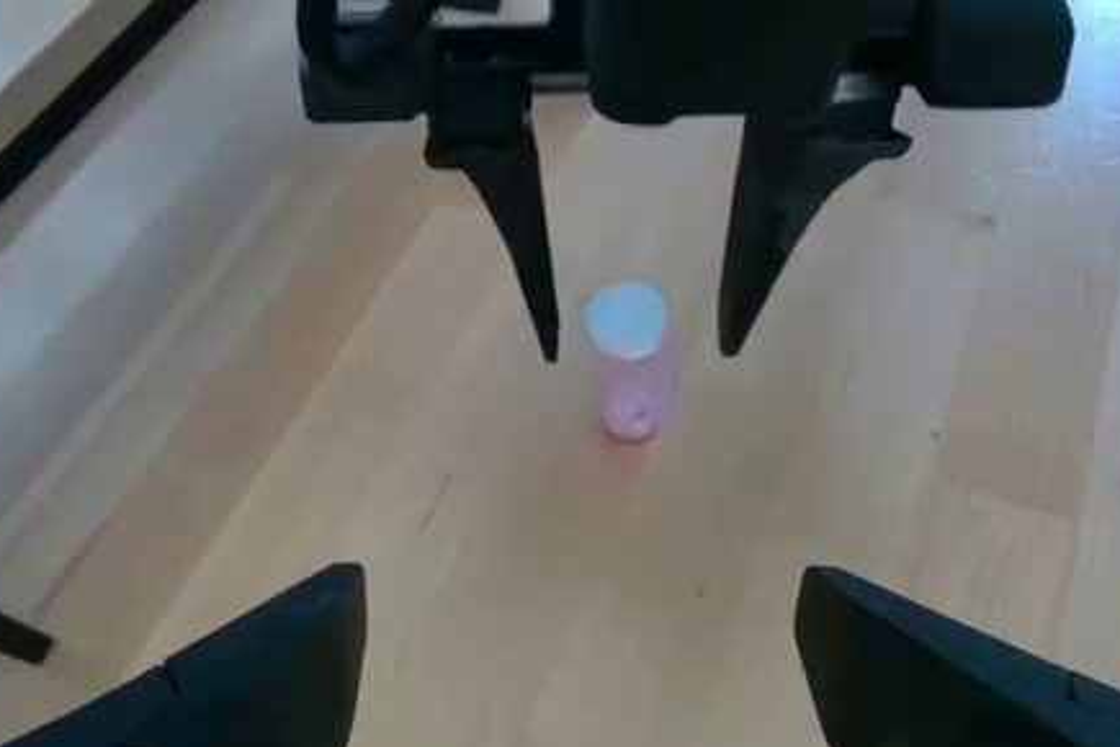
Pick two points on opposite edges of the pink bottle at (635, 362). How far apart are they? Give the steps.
Physical size ≈ 2.2 cm
Endpoints: (597, 364), (664, 361)
Size in pixels = √((664 - 597)² + (364 - 361)²) = 67 px
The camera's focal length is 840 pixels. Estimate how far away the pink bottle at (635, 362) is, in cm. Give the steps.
Depth = focal length · physical size / size in pixels = 840 · 2.2 / 67 = 27.6 cm
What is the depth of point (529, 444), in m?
0.321
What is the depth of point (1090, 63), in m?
0.380
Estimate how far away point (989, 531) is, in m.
0.276
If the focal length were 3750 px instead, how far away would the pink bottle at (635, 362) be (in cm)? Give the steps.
Depth = focal length · physical size / size in pixels = 3750 · 2.2 / 67 = 123.1 cm
